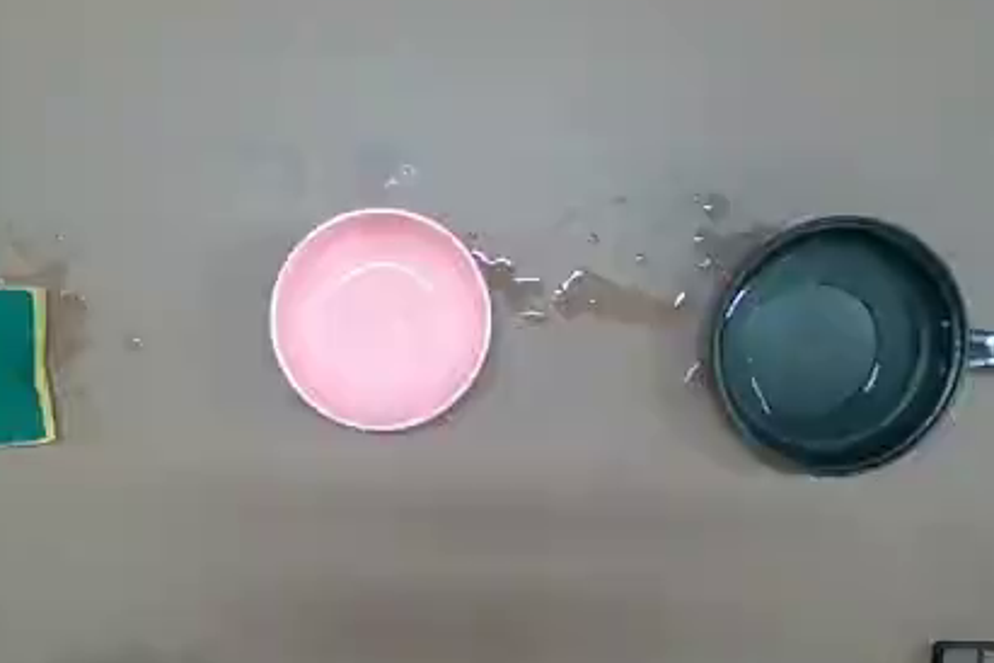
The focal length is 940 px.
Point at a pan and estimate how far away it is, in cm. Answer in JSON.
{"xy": [838, 344], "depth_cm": 61.6}
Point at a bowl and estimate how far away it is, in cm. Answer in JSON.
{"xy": [378, 320], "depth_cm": 61.0}
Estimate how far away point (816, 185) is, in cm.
60.6
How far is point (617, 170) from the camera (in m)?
0.61
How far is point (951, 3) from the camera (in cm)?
59.0
